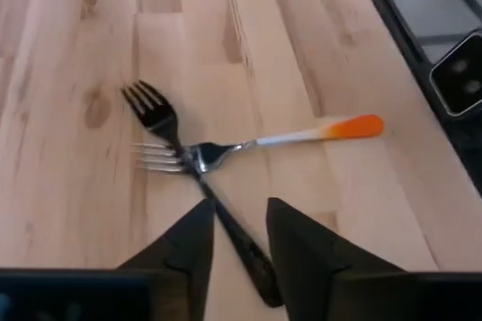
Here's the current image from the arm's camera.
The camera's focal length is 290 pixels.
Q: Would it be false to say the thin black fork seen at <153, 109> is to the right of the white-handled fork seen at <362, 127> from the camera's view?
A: yes
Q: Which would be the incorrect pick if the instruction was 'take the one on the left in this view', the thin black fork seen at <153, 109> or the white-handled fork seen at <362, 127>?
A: the white-handled fork
